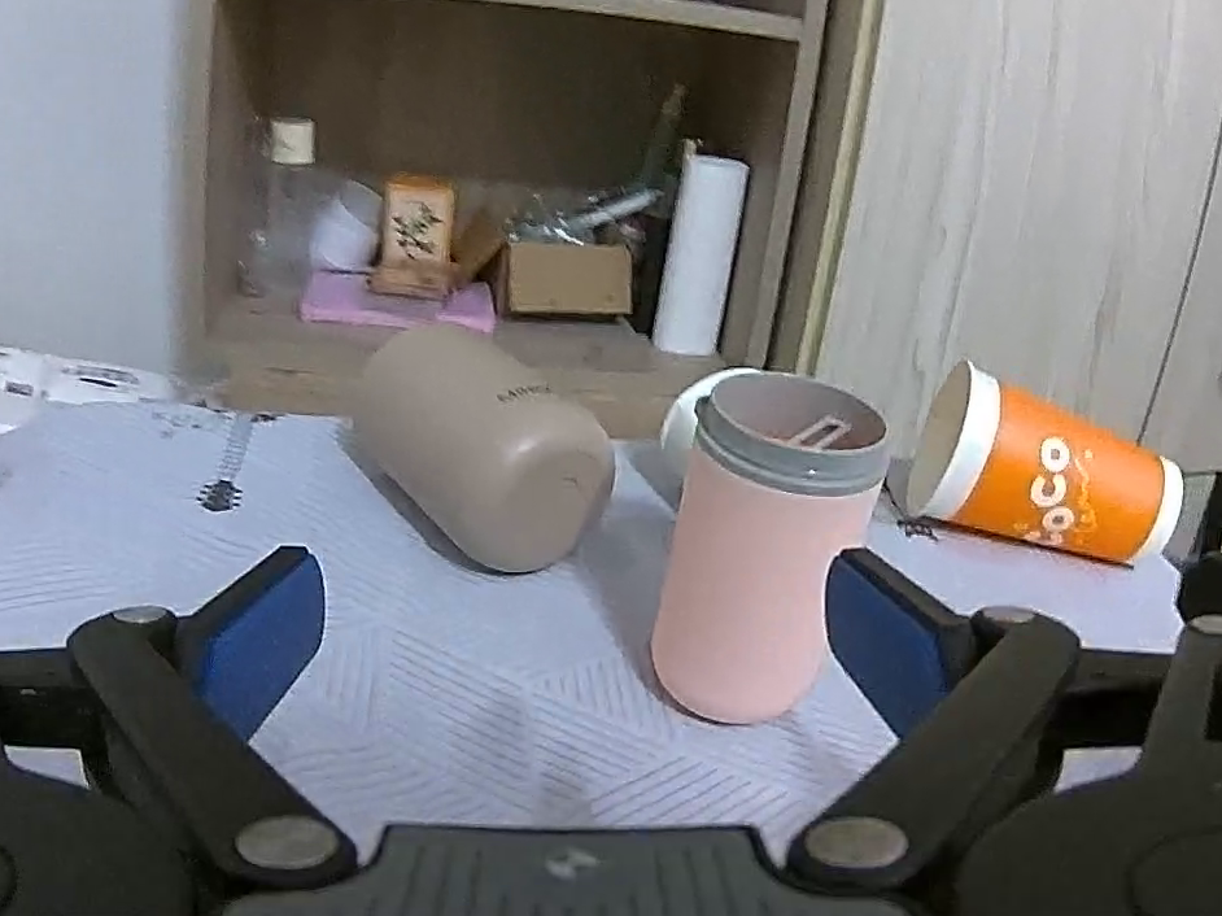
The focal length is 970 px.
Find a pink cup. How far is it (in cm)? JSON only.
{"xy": [794, 457], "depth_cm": 27.1}
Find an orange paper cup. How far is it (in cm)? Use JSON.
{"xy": [1003, 463], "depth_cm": 42.3}
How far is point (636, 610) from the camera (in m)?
0.376
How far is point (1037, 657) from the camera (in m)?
0.088
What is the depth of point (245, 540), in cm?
38.2
